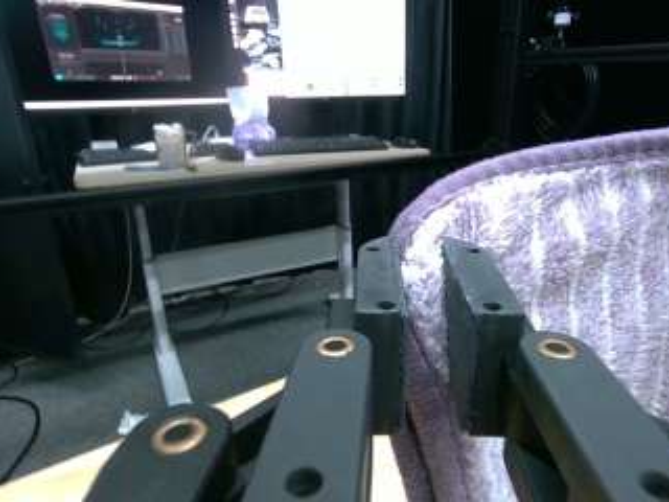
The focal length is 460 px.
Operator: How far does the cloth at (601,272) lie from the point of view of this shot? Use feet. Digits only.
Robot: 0.4
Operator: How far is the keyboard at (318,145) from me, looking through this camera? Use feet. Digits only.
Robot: 4.9
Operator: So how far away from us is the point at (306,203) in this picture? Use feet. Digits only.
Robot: 7.2
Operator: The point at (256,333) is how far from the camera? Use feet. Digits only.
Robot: 6.0
